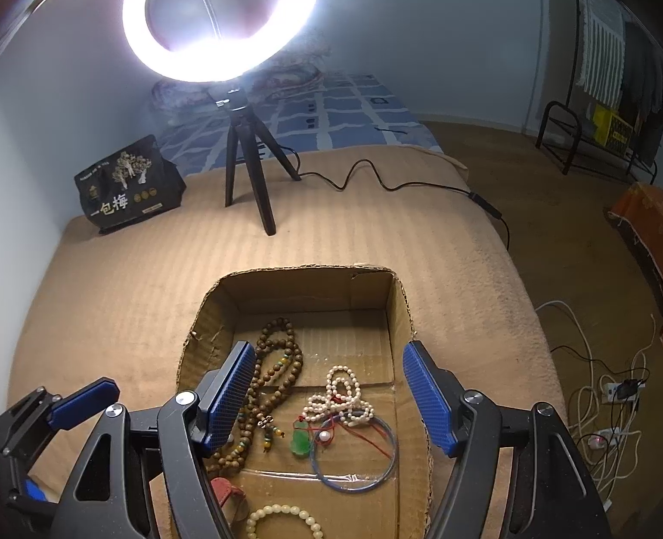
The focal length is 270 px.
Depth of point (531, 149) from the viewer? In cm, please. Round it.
approximately 118 cm

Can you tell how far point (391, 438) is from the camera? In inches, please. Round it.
approximately 7 in

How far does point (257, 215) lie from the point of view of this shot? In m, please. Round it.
approximately 0.39 m

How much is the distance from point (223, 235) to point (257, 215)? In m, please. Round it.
approximately 0.06 m

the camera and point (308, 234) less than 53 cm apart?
yes

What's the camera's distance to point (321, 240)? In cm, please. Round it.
approximately 34 cm

